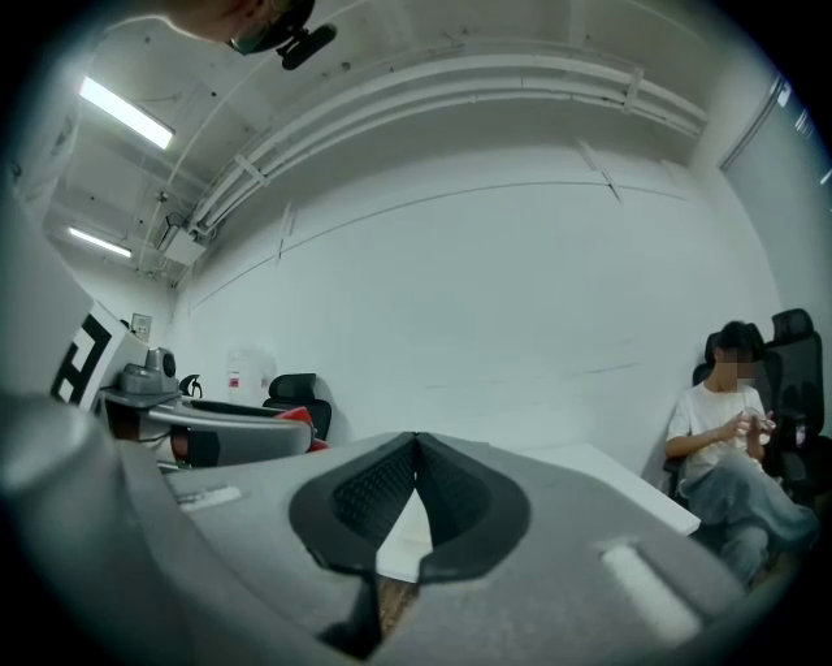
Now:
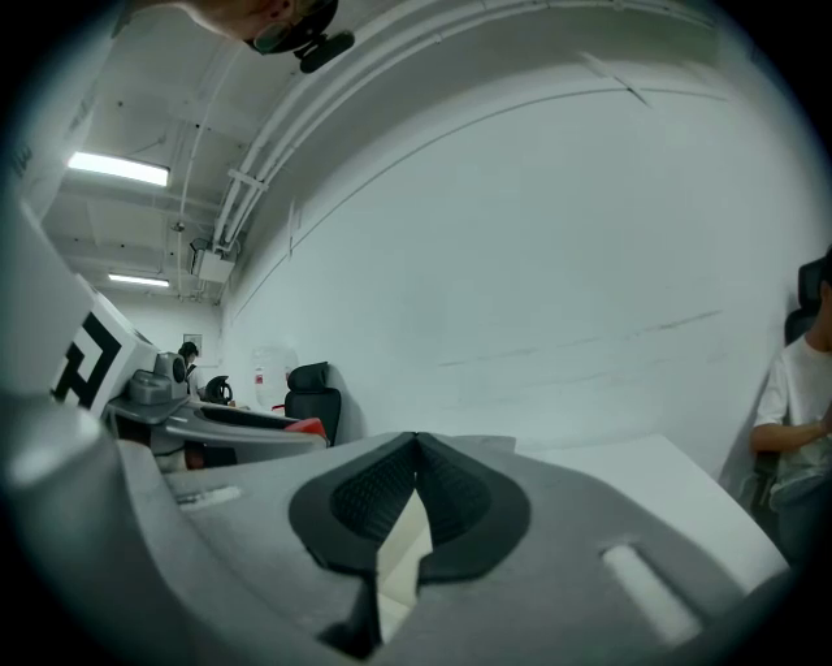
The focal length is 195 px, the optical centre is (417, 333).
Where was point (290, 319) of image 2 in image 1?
[271, 324]
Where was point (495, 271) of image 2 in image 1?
[480, 320]
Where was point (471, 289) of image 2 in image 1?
[460, 330]
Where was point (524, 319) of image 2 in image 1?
[496, 358]
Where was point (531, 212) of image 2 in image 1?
[511, 280]
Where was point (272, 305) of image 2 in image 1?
[248, 304]
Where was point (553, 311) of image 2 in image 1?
[517, 354]
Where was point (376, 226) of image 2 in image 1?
[381, 258]
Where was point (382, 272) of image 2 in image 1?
[384, 301]
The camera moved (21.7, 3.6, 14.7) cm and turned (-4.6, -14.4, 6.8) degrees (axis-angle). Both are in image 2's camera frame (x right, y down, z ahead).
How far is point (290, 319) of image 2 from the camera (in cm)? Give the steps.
Match in image 1: (271, 324)
Lens distortion: too large to triangulate
Depth ~ 133.8 cm
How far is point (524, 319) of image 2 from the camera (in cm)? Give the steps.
Match in image 1: (496, 358)
Lens distortion: too large to triangulate
Depth ~ 57.2 cm
